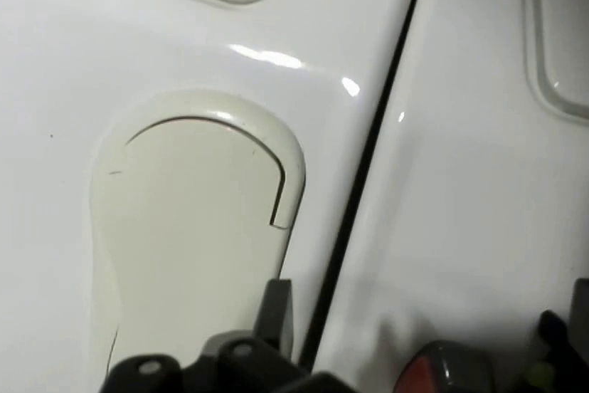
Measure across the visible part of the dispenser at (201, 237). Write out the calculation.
Physical size ~ 13.7 cm
Edge pixels: (93, 237), (288, 237)
Apparent size = 288 - 93 = 195 px
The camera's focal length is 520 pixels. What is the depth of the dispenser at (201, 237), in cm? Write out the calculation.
Distance = focal length * physical size / apparent size = 520 * 13.7 / 195 = 36.5 cm
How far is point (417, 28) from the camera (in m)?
0.33
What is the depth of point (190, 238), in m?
0.35
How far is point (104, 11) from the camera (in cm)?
33.0
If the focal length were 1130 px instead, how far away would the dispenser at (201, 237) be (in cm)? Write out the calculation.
Distance = focal length * physical size / apparent size = 1130 * 13.7 / 195 = 79.4 cm
